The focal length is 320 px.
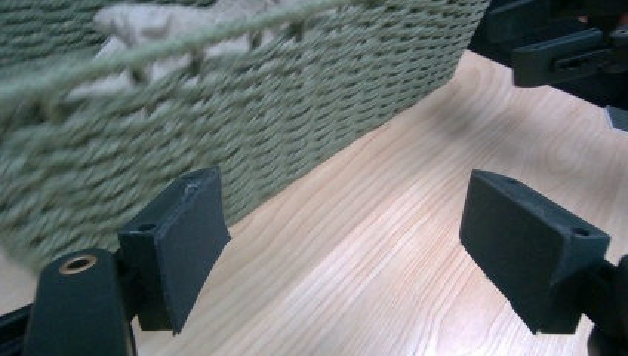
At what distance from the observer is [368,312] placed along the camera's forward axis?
17.3 cm

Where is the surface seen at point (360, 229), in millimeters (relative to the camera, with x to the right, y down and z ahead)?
(30, 33, 209)

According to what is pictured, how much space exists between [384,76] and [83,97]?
0.628 ft

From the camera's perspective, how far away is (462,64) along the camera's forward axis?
0.39 metres

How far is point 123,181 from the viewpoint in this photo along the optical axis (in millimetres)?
122

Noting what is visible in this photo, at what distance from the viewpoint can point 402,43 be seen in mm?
224

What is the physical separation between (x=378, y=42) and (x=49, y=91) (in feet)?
0.56

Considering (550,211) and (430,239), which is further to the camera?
(430,239)

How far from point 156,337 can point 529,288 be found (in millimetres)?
154

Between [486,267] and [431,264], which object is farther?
[431,264]

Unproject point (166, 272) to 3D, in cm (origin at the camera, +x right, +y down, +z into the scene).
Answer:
(-3.1, 2.0, 6.7)

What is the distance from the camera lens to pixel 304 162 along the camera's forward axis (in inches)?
8.72

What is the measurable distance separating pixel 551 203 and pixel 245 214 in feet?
0.53

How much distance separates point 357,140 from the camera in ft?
0.88

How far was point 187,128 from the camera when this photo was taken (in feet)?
0.43

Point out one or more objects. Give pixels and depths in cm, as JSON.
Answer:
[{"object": "cloth", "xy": [139, 22], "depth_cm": 23.9}]

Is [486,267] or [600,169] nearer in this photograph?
[486,267]

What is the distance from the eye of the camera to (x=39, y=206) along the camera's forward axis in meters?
0.10
